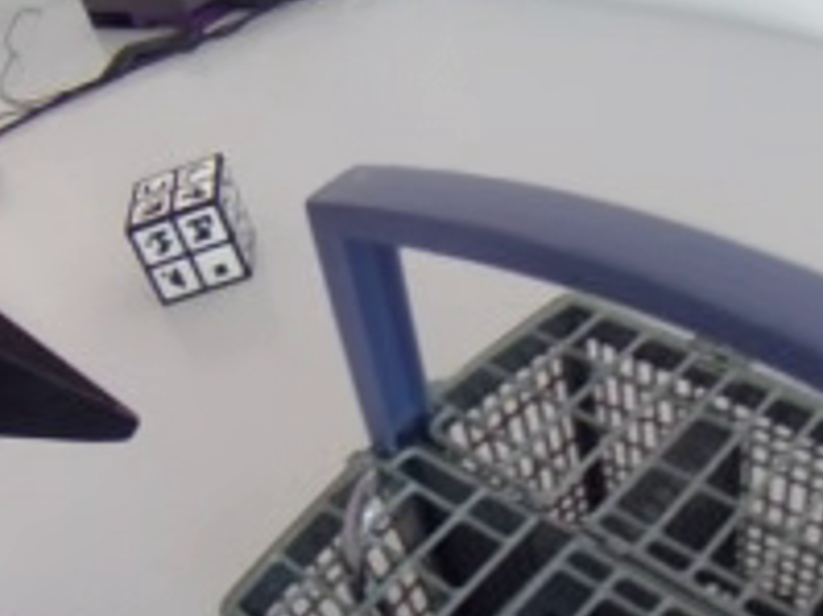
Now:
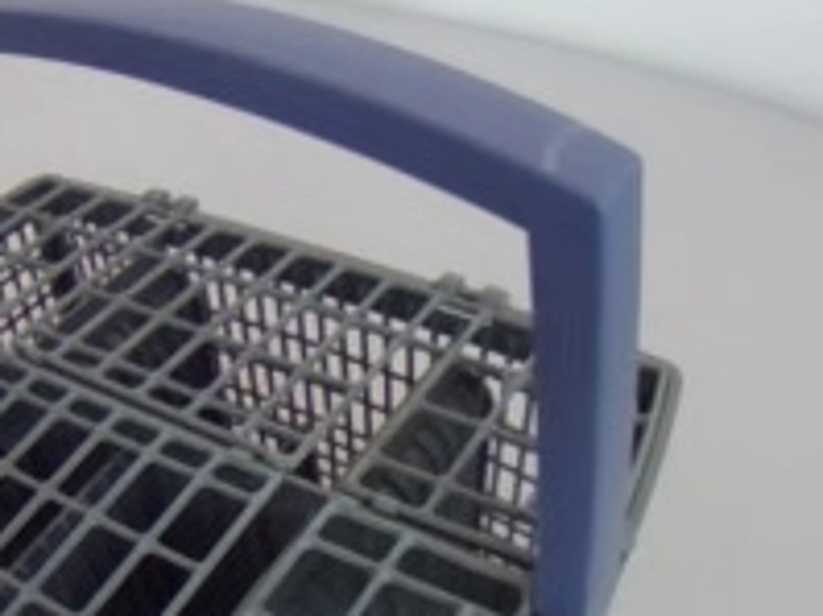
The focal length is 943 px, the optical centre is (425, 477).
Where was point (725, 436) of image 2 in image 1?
out of view
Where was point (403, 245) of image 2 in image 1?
out of view
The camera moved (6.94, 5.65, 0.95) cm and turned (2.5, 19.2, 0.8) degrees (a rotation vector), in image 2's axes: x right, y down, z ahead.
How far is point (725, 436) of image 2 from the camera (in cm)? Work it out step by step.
In image 1: out of view, so can't triangulate
Estimated depth ~ 37.0 cm
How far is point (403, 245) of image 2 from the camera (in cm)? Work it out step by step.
In image 1: out of view, so can't triangulate
Estimated depth ~ 45.7 cm
